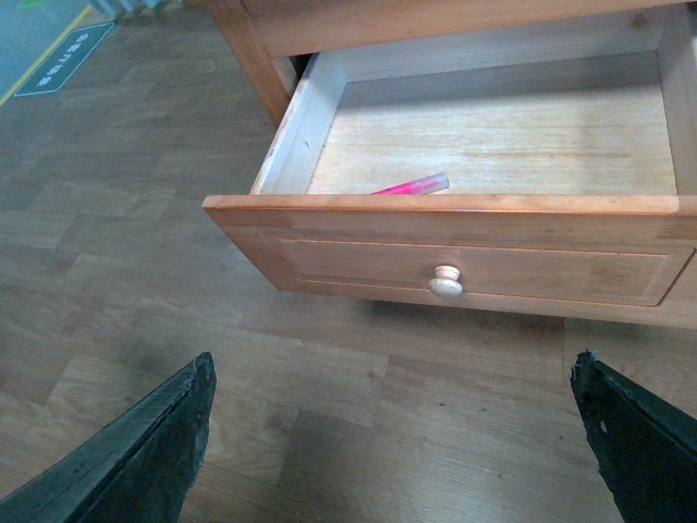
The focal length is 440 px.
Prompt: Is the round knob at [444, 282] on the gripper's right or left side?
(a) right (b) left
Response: a

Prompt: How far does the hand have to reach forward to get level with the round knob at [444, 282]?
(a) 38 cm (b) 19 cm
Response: b

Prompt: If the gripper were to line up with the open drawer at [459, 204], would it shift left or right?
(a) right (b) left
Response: a

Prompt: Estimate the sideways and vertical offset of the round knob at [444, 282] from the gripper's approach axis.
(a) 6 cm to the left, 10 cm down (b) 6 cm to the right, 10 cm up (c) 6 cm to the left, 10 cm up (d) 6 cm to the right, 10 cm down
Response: d

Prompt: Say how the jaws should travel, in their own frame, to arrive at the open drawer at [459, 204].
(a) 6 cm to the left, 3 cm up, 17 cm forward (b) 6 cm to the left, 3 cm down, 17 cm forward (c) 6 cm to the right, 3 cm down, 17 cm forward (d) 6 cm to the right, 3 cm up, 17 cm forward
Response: c

